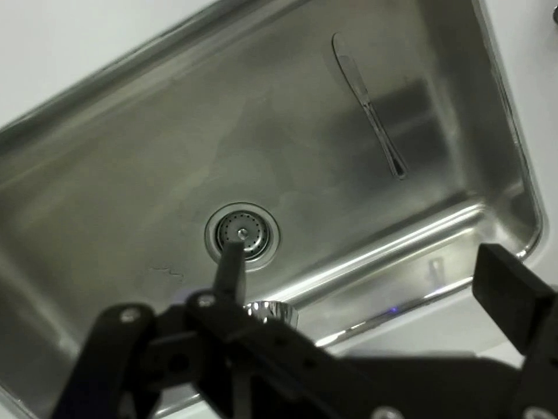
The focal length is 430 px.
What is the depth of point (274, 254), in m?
0.670
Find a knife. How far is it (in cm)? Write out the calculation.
Pixel: (371, 107)
Edge pixels: (333, 35), (401, 178)
Size in the image = sqrt((401 - 333)^2 + (178 - 35)^2) = 158 px
Real size ≈ 22.2 cm
Depth = focal length * real size / size in the image = 430 * 22.2 / 158 = 60.4 cm
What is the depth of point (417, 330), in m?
0.557
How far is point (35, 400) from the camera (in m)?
0.624
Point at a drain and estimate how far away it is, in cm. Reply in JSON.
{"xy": [243, 233], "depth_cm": 65.5}
